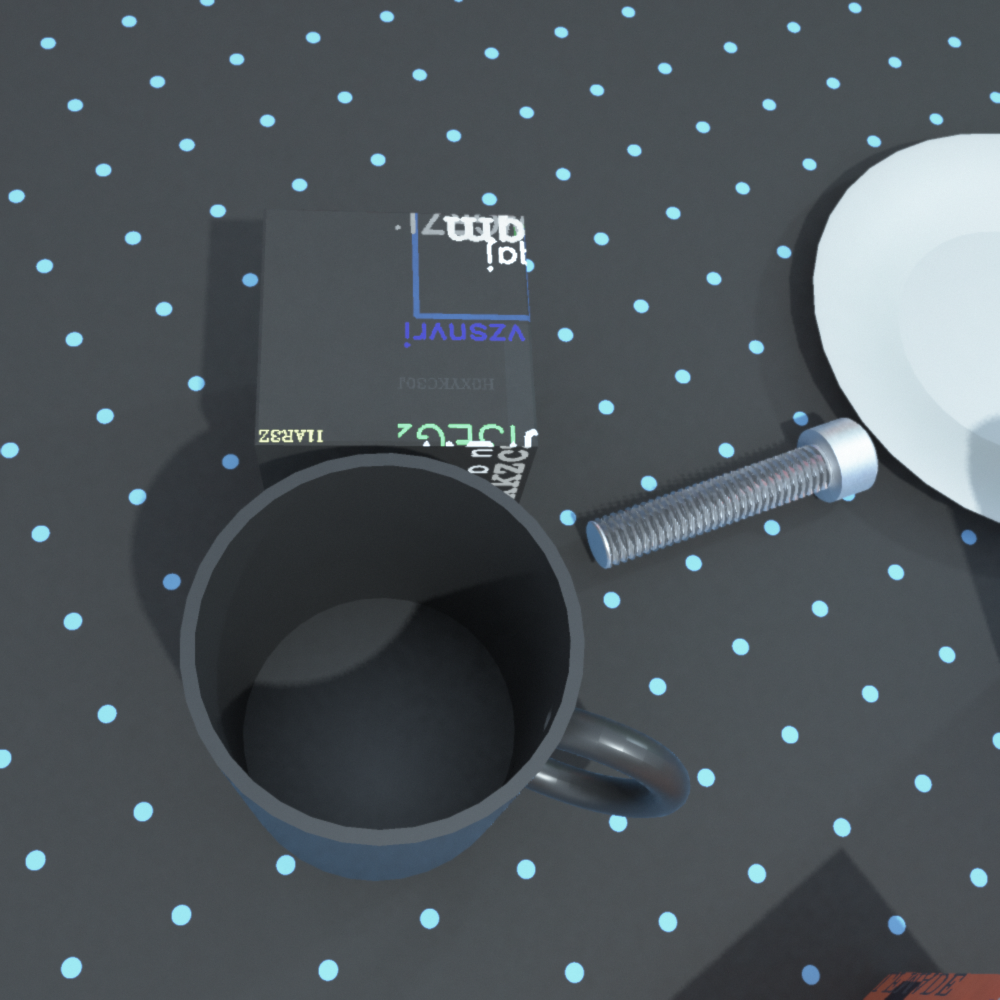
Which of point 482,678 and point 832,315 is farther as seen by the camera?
point 832,315

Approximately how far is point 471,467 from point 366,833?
97mm

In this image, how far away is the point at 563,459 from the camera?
0.37 m

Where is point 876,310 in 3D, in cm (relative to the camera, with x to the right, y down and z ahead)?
(13.2, -6.6, 39.8)

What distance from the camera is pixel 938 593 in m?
0.37

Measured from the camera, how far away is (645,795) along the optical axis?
0.911ft

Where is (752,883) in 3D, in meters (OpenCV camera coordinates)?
(0.073, 0.111, 0.329)

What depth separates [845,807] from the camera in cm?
34.0

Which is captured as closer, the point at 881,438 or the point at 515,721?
the point at 515,721

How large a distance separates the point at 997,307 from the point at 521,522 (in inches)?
9.76

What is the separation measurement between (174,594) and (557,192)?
19.7 cm

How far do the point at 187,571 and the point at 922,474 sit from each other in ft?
0.77

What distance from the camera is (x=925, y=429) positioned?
0.38 m

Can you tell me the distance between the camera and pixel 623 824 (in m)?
0.33

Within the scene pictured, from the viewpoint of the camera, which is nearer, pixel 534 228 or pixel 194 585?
pixel 194 585

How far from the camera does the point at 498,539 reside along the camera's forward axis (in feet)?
0.88

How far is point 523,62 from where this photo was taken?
17.10 inches
